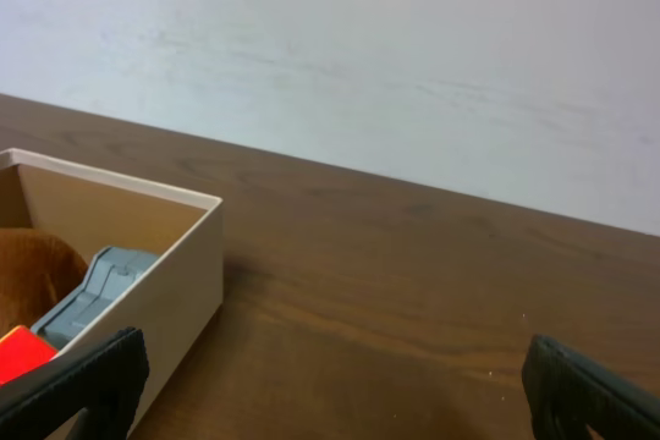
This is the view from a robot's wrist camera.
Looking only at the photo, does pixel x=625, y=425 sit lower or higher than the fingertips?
In the photo, pixel x=625, y=425 appears lower than the fingertips.
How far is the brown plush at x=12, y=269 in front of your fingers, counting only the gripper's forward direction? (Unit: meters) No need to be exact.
I'd say 0.12 meters.
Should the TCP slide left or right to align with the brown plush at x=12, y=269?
Left.
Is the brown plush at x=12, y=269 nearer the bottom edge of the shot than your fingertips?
No.
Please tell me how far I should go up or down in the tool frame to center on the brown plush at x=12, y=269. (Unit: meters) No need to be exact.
It's 0.05 meters down in the gripper's frame.
